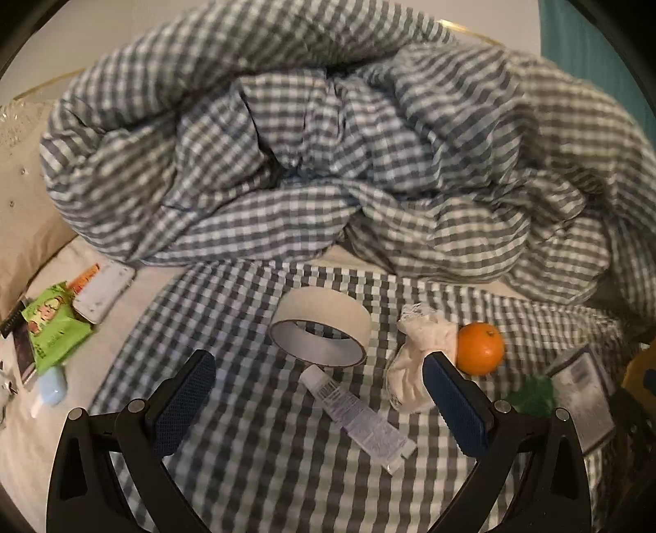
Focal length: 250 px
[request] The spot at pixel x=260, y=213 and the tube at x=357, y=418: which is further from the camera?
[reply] spot at pixel x=260, y=213
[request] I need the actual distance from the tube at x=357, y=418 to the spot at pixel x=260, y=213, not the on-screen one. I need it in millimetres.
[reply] 236
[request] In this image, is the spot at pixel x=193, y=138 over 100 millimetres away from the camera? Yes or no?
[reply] Yes
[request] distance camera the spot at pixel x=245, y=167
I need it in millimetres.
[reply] 279
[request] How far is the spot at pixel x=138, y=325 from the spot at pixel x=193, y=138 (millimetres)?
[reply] 220
